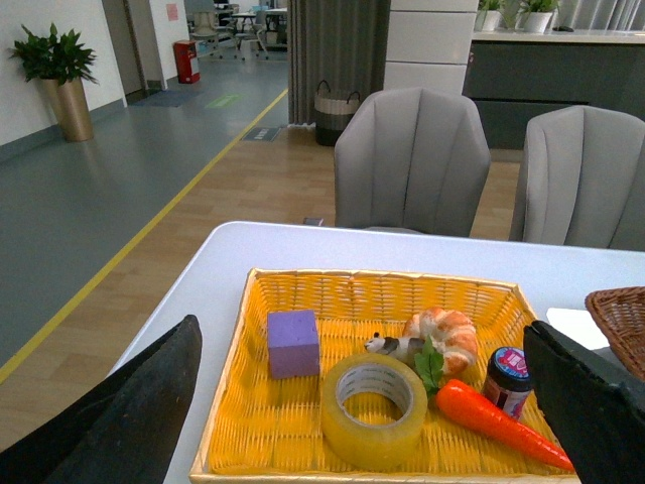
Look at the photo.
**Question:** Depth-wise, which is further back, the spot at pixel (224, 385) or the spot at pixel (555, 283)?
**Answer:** The spot at pixel (555, 283) is farther.

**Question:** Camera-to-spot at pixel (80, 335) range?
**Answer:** That's 63.3 in.

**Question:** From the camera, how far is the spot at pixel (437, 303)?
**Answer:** Around 22.8 in.

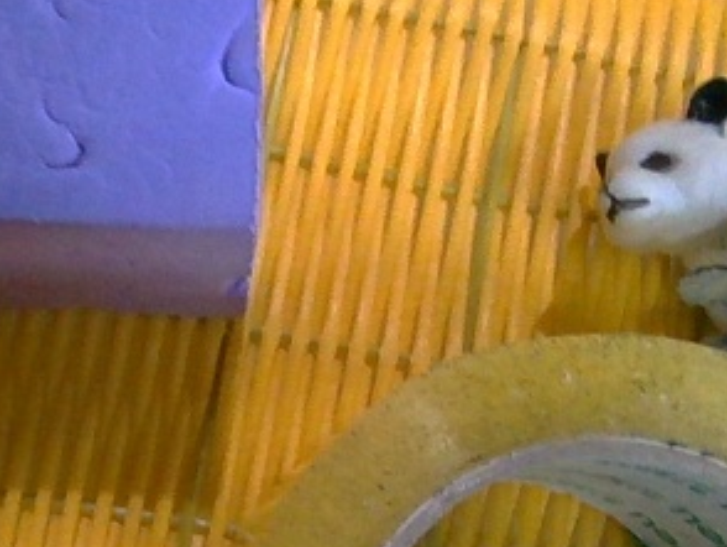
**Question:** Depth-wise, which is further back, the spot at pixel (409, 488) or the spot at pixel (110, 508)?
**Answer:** The spot at pixel (110, 508) is farther.

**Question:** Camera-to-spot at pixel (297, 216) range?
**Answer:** That's 7.7 in.

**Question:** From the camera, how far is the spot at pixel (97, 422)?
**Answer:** Around 7.0 in.

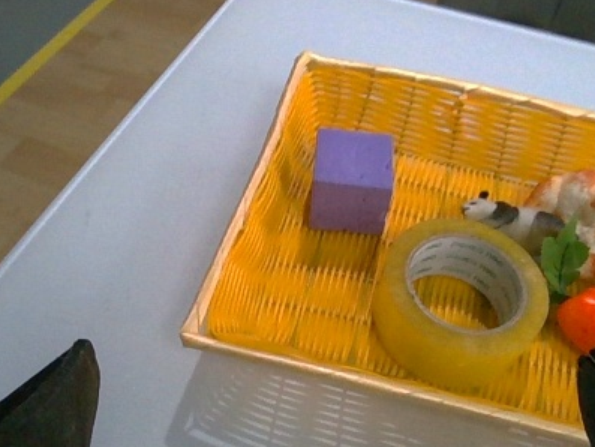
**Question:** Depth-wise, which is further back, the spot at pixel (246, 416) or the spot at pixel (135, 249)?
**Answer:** The spot at pixel (135, 249) is farther.

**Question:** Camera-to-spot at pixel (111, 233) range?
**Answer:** That's 19.2 in.

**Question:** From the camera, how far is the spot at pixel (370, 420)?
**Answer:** Around 15.6 in.

